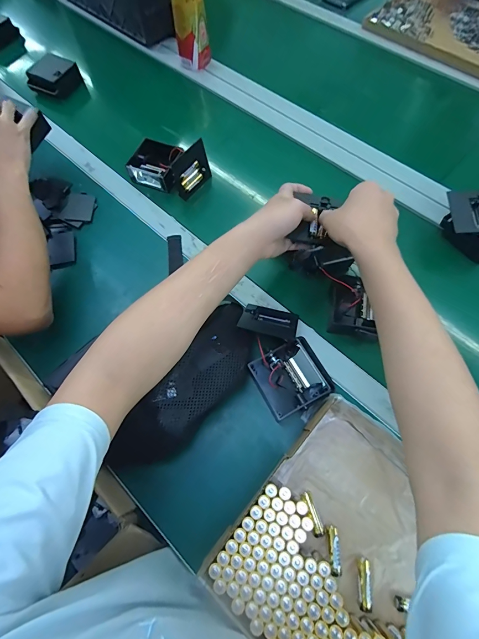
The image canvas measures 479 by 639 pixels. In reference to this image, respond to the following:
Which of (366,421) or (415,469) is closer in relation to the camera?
(415,469)

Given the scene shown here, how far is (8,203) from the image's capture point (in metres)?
0.463

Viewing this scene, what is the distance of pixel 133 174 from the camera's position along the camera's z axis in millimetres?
636

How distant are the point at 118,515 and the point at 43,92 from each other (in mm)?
897

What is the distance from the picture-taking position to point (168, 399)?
15.58 inches

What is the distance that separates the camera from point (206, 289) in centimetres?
38.8

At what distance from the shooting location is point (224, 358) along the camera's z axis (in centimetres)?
44.6

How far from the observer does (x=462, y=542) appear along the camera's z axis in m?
0.225

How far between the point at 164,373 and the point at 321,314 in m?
0.288

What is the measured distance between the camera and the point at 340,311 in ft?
1.712

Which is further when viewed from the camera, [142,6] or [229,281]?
[142,6]

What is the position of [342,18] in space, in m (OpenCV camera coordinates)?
(0.277, -0.806, 0.869)

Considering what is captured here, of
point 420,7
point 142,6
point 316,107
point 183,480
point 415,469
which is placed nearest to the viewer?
point 415,469

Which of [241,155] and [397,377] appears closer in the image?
[397,377]

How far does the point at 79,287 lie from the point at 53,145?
11.89 inches

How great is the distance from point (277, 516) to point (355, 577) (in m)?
0.123

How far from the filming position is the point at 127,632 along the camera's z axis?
23.2 centimetres

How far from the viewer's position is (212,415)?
457mm

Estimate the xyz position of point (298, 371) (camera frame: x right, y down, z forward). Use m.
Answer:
(0.082, 0.072, 0.450)

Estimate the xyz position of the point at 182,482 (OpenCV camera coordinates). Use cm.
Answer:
(-7.5, 21.6, 43.1)

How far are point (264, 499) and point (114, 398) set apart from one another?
0.677 feet

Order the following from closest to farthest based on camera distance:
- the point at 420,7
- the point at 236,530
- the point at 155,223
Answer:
the point at 236,530, the point at 155,223, the point at 420,7

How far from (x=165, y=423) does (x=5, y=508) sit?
180 mm
